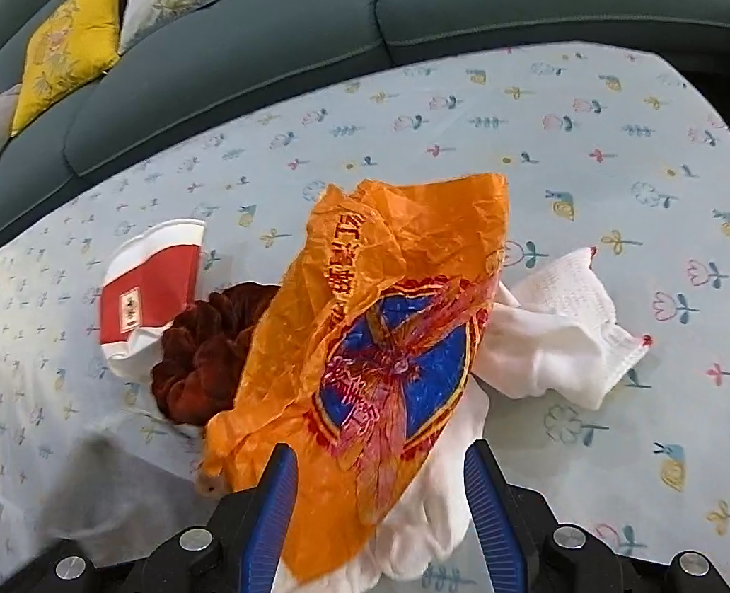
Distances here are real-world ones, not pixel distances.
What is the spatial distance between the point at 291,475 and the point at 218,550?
0.040 meters

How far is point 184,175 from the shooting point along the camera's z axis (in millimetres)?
344

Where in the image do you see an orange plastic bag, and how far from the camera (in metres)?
(377,324), 0.159 metres

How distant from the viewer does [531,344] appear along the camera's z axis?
0.144 m

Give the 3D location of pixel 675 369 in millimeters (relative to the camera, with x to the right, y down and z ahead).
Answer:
(133, 28, 153)

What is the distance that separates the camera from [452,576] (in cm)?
14.4

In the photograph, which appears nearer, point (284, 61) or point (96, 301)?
point (96, 301)

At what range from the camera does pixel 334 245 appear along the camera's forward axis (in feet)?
0.532

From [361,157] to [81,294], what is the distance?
0.834ft

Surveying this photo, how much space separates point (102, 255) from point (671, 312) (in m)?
0.407

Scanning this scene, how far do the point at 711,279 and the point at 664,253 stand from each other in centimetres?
2.8

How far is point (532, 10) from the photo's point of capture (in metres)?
0.526

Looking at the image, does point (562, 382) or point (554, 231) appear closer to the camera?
point (562, 382)

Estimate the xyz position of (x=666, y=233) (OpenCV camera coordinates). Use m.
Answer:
(0.151, -0.037, 0.184)

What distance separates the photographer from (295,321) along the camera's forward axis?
166 millimetres

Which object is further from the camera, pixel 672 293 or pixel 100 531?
pixel 100 531

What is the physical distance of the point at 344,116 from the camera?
12.02 inches

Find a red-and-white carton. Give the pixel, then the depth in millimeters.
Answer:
(151, 296), 238 millimeters

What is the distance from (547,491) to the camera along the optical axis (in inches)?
5.86

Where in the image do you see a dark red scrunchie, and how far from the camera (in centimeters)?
[200,359], 18.2 centimeters
